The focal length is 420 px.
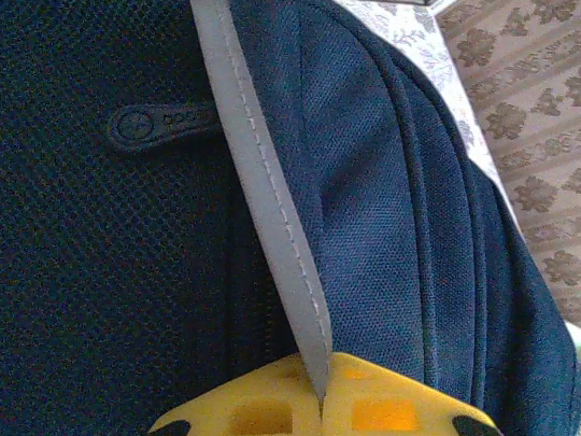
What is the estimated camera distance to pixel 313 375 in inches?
2.82

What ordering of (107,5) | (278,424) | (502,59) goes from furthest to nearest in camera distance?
1. (502,59)
2. (107,5)
3. (278,424)

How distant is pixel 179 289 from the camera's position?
0.087 m

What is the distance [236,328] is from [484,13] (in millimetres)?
793

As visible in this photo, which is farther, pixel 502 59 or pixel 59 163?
pixel 502 59

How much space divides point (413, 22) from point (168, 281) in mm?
687

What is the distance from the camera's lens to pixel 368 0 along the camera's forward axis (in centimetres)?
59.1

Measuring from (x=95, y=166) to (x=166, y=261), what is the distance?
0.024 m

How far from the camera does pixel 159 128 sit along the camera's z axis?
3.52 inches

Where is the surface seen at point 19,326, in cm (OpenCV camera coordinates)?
(-5.0, 2.0, 7.9)

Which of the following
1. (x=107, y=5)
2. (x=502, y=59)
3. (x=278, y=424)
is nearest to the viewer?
(x=278, y=424)

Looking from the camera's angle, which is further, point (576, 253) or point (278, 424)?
point (576, 253)

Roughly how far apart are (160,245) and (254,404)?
0.037m

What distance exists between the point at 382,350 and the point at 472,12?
780mm

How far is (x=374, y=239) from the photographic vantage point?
0.357 feet

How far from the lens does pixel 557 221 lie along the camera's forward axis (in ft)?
2.304

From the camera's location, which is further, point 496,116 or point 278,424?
point 496,116

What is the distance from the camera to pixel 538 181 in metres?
0.708

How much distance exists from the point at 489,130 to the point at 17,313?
805 millimetres

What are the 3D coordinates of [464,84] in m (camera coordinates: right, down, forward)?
(0.322, -0.247, 0.757)

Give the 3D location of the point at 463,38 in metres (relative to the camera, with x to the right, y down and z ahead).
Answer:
(0.311, -0.324, 0.734)

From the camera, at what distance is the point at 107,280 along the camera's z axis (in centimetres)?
8.4

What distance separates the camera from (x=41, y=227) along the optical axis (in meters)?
0.083
